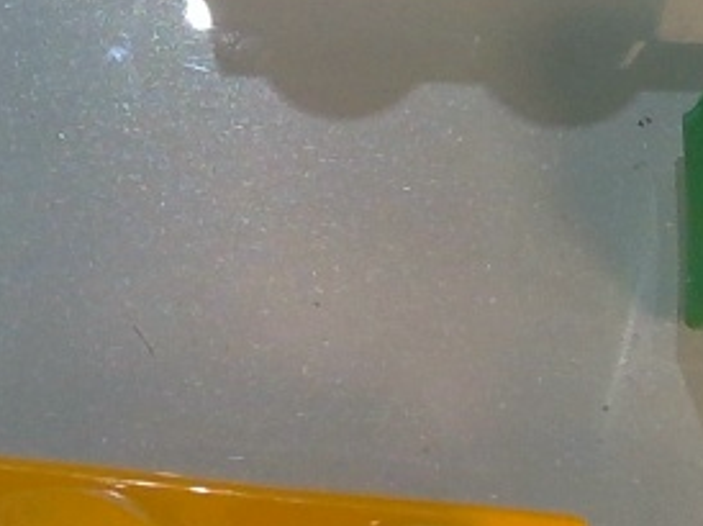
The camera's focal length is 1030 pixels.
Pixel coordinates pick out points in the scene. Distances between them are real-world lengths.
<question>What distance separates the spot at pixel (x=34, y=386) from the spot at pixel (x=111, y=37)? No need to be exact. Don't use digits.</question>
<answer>five centimetres</answer>
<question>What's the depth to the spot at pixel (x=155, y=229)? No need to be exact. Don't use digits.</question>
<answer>fifteen centimetres</answer>
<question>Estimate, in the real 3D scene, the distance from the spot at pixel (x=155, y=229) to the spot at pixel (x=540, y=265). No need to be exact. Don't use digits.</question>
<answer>five centimetres</answer>
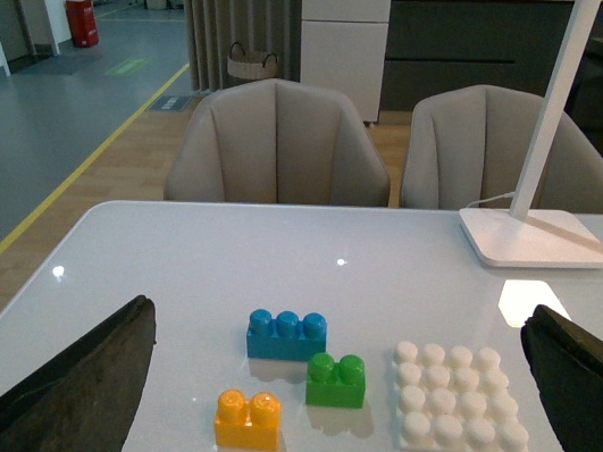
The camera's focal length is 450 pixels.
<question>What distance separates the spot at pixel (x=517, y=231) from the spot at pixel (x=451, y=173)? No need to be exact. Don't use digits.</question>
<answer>twenty-three centimetres</answer>
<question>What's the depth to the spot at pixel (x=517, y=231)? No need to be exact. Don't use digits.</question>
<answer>seventy-nine centimetres</answer>
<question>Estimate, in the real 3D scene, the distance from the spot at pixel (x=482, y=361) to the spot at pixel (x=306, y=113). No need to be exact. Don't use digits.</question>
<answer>sixty-three centimetres</answer>
